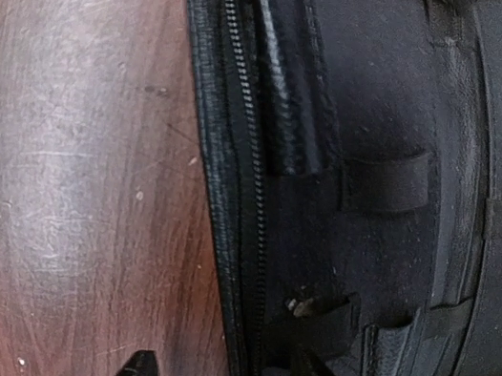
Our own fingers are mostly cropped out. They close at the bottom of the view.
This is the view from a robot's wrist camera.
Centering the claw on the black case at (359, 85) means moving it 44 mm right and 81 mm up.
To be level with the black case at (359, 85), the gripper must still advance 39 mm.
